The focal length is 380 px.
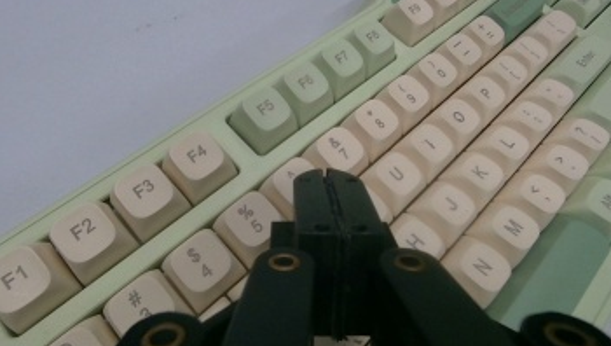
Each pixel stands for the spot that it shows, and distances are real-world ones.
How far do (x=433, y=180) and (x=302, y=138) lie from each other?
0.049 metres

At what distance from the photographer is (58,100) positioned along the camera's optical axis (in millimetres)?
168

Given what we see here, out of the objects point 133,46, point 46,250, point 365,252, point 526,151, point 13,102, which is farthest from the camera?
point 133,46

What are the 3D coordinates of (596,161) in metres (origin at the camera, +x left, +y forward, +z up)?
(-0.112, 0.152, 0.004)

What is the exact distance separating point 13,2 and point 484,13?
0.241 meters

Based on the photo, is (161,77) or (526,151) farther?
(161,77)

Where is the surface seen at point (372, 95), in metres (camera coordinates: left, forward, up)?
(-0.026, 0.149, 0.030)

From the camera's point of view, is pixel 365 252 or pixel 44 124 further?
pixel 44 124

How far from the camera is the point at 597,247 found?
5.02 inches

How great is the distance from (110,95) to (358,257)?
0.490 feet

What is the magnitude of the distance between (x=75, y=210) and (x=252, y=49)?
0.415 ft

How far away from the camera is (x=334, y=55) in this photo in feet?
0.474

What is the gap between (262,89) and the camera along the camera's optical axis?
0.428 ft

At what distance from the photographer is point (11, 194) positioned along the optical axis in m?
0.142

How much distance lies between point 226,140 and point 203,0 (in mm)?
124

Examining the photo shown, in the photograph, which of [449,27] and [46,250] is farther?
[449,27]

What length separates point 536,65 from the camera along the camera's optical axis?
0.168 meters

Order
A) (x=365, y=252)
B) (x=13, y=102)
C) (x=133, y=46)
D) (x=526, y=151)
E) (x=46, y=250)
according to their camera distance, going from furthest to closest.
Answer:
(x=133, y=46)
(x=13, y=102)
(x=526, y=151)
(x=46, y=250)
(x=365, y=252)

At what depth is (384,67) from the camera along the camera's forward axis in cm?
15.9

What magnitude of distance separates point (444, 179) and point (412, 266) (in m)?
0.070

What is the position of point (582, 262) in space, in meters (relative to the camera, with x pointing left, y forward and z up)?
(-0.088, 0.124, -0.029)

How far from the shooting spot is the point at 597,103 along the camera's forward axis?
0.524 feet

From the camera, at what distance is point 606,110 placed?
157 mm
